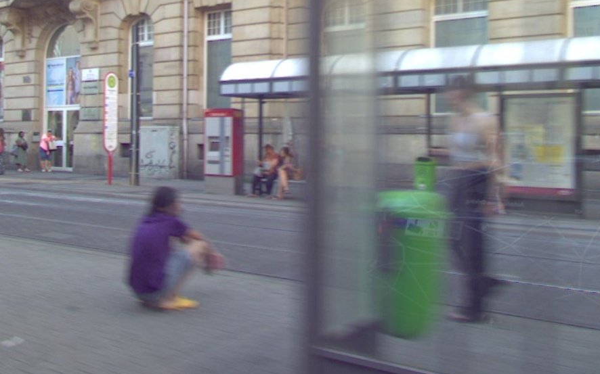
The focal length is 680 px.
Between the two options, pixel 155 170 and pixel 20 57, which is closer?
pixel 155 170

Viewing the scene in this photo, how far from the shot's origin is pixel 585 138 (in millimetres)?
12274

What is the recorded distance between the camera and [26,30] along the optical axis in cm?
2535

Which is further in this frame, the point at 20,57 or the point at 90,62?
the point at 20,57

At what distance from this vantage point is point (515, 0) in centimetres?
1668

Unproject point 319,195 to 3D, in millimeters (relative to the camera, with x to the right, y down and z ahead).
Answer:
(361, 162, 14059)

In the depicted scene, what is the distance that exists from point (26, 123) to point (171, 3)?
8626mm

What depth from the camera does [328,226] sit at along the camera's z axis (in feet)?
37.2

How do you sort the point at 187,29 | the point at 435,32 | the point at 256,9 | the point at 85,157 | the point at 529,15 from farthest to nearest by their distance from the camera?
the point at 85,157 → the point at 187,29 → the point at 256,9 → the point at 435,32 → the point at 529,15

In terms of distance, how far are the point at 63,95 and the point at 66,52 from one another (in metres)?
4.07

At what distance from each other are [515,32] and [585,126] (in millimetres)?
5140

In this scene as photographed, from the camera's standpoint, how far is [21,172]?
992 inches

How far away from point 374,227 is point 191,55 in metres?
11.9

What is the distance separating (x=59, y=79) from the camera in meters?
25.0

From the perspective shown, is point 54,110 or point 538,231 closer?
point 538,231

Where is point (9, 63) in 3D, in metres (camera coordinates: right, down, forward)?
(-11.79, -4.81, 26.01)

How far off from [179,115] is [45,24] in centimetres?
771

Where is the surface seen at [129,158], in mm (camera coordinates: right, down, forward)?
(-5820, -925, 22505)

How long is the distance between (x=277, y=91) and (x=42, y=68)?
1540 cm

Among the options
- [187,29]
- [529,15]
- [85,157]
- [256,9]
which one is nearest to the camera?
[529,15]

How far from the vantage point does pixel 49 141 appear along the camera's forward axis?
2439 centimetres

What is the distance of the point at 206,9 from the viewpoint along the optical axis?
21057 mm

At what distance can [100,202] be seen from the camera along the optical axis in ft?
49.0
